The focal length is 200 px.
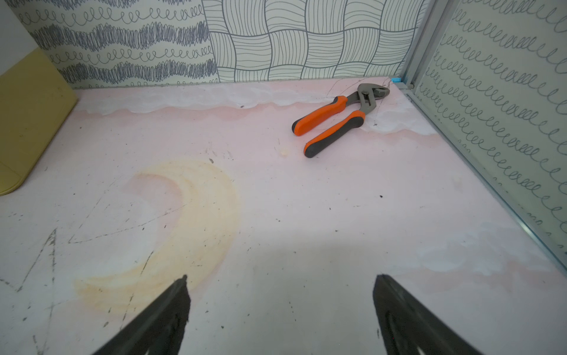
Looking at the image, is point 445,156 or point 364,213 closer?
point 364,213

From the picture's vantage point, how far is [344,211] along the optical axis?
0.657ft

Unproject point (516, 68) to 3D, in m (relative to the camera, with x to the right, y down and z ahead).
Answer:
(0.299, -0.124, 0.251)

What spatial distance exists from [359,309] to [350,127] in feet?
0.64

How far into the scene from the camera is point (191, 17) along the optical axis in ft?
1.08

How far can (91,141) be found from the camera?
0.27m

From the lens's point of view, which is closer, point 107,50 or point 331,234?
point 331,234

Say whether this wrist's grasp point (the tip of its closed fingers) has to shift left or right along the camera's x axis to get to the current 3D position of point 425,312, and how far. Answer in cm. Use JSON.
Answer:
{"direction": "right", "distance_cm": 5.0}

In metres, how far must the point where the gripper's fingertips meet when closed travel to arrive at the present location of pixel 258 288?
0.07

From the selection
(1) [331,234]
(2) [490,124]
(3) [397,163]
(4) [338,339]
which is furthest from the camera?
(2) [490,124]

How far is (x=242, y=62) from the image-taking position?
1.263ft

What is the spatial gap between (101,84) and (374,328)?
1.831 feet

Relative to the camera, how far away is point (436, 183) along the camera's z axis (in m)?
0.22

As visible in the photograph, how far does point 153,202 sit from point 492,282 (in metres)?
0.31

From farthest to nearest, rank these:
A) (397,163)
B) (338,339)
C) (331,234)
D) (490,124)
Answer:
(490,124), (397,163), (331,234), (338,339)

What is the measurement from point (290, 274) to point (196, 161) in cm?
16.5

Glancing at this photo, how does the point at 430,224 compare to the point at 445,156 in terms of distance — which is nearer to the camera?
the point at 430,224

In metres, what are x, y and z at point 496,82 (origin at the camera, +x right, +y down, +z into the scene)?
(0.297, -0.117, 0.273)

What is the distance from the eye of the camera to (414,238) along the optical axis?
0.18 meters

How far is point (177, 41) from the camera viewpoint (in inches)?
13.81

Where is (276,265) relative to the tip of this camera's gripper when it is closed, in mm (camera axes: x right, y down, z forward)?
(-4, 22, 73)

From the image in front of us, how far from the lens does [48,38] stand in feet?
1.09

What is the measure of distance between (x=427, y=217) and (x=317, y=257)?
4.64 inches

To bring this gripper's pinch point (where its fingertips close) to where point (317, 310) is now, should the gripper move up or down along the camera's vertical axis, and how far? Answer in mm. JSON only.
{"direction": "down", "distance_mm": 44}

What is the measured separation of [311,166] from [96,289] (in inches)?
8.71

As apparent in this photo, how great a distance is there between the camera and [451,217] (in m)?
0.20

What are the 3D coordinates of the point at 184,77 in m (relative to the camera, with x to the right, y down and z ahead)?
(-0.192, -0.177, 0.396)
